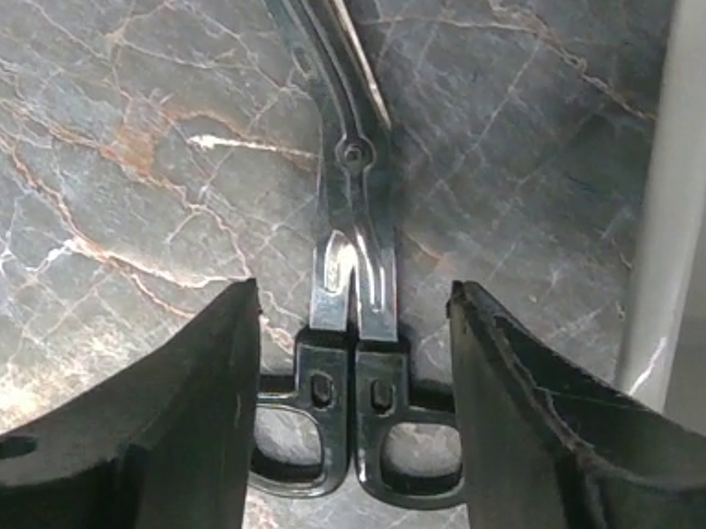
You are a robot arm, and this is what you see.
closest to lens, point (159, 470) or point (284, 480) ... point (159, 470)
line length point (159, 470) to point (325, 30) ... 10 cm
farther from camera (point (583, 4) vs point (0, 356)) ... point (0, 356)
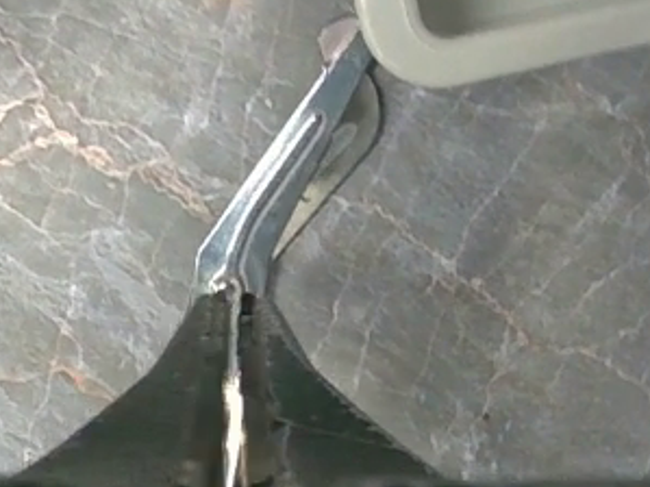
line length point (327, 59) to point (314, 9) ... 1 cm
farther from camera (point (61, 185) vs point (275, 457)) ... point (61, 185)
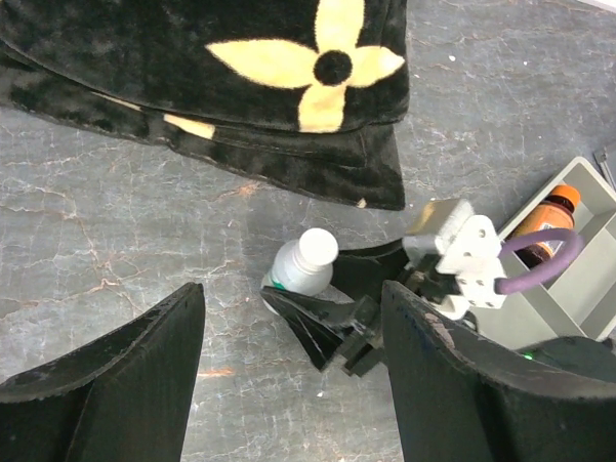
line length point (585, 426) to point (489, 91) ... 54 cm
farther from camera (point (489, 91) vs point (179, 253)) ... point (489, 91)
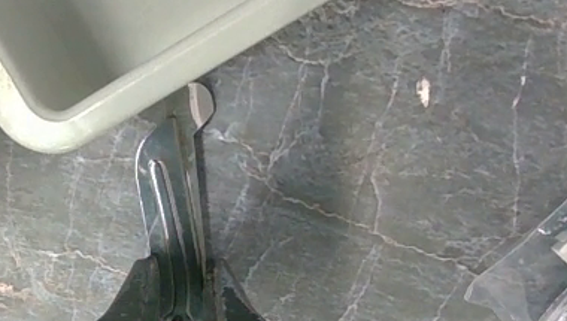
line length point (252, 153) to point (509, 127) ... 6 cm
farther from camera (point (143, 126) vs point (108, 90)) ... point (143, 126)
